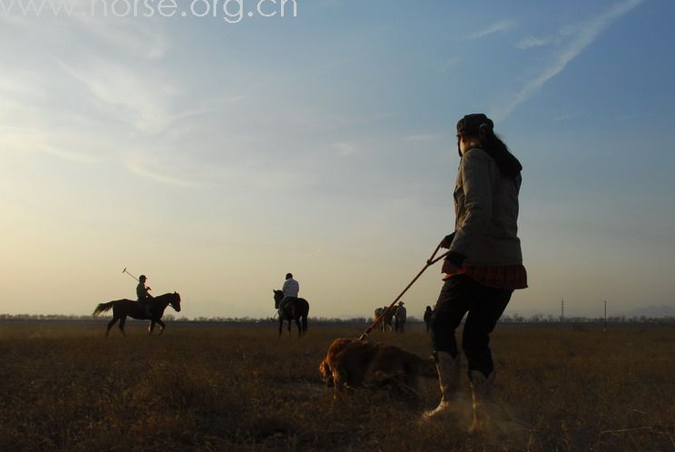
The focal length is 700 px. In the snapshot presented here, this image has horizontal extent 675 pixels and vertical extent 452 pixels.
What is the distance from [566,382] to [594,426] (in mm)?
4471

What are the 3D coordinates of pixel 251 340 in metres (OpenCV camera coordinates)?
(-2.13, 2.82, 17.29)

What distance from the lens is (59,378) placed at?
23.8ft

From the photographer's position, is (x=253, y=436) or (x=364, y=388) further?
(x=364, y=388)

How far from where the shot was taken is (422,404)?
19.0 ft

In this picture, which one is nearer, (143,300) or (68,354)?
(68,354)

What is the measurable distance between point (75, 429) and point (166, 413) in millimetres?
626

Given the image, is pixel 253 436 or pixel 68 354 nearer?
pixel 253 436

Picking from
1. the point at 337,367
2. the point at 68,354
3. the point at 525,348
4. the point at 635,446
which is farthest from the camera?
the point at 525,348

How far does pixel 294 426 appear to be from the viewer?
4870mm

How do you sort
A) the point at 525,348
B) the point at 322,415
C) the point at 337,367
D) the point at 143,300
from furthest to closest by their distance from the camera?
1. the point at 143,300
2. the point at 525,348
3. the point at 337,367
4. the point at 322,415

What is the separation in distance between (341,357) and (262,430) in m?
1.43

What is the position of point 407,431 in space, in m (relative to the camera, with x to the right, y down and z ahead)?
(0.43, 1.27, 4.30)

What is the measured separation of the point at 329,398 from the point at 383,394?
1.50 feet

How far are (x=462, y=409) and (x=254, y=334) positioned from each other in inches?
716

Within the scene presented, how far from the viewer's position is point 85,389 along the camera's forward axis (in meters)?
5.97

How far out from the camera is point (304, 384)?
7.80m

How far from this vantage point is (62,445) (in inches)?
178

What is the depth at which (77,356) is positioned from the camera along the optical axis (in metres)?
9.98

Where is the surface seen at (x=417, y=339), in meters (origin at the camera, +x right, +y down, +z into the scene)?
(2.50, 3.55, 21.83)

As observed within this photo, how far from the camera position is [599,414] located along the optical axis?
5.40 meters

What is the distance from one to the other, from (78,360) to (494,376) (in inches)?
257

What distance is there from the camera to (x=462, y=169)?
4.73 meters
